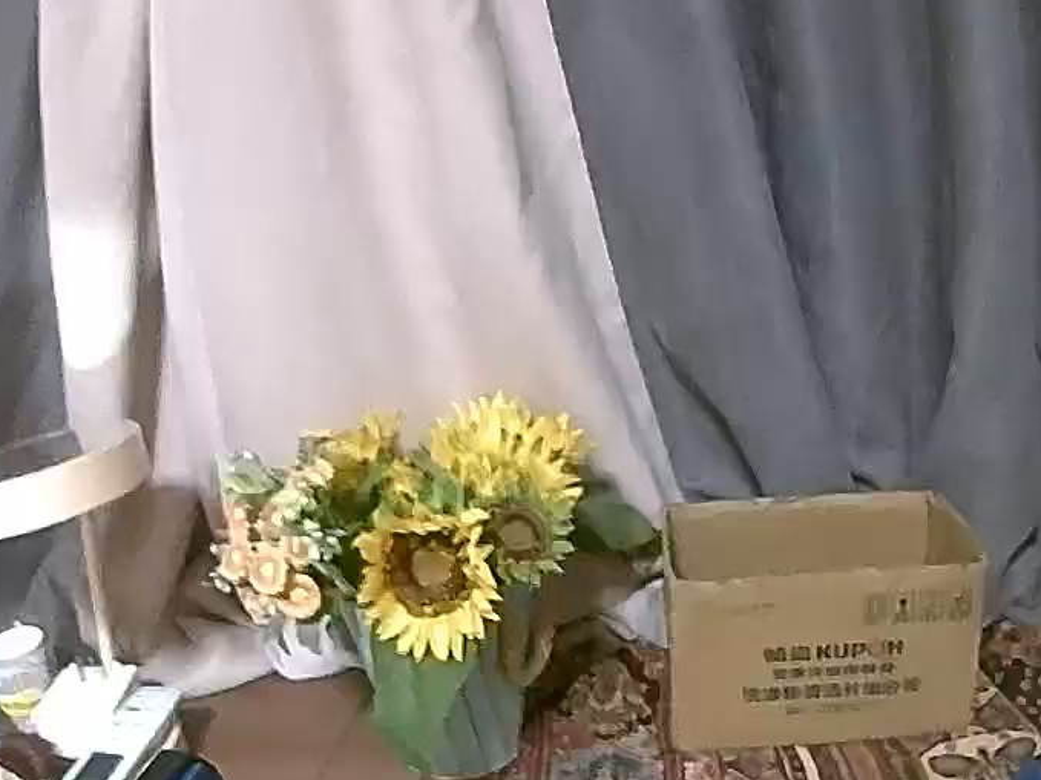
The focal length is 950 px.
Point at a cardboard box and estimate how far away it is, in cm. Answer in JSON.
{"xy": [819, 621], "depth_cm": 64.8}
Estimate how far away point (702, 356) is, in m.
0.741
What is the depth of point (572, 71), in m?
0.702
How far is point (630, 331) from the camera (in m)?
0.798
